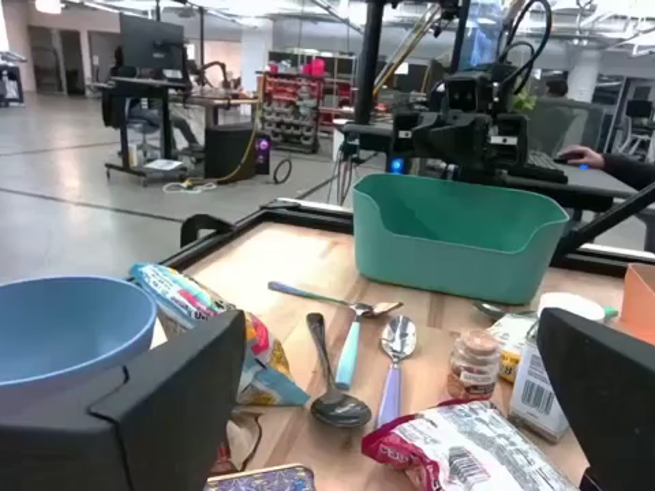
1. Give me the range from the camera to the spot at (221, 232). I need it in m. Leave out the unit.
0.698
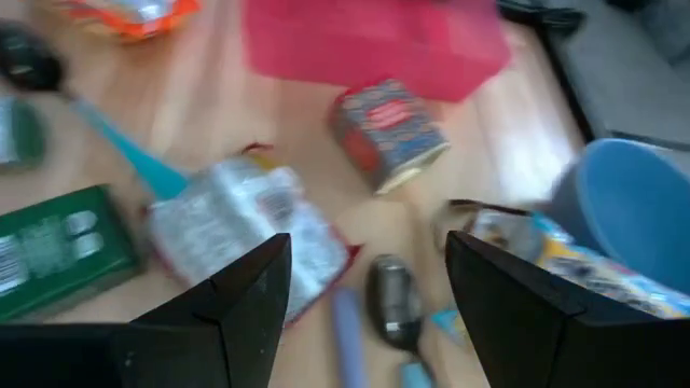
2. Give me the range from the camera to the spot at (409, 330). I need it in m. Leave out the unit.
0.244
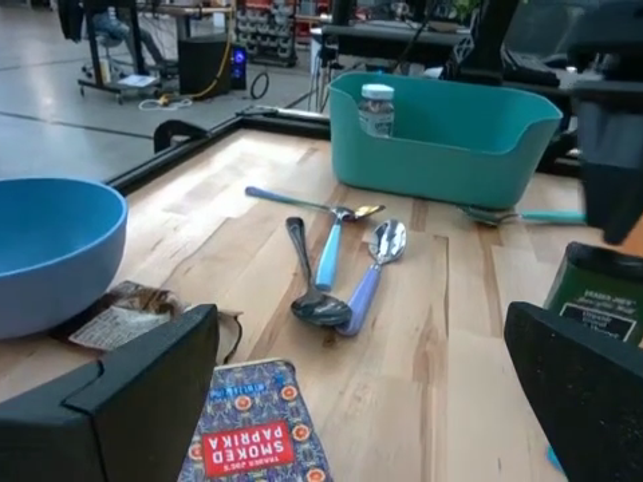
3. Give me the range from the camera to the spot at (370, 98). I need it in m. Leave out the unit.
0.550
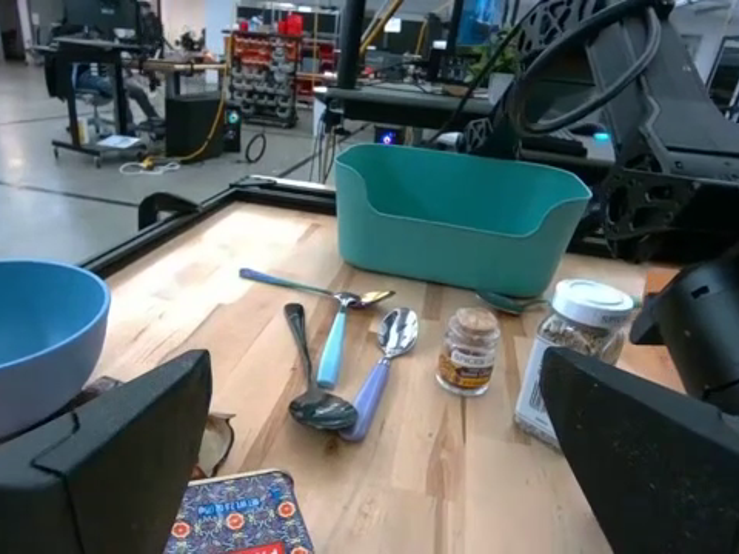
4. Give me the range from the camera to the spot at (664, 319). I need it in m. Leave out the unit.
0.223
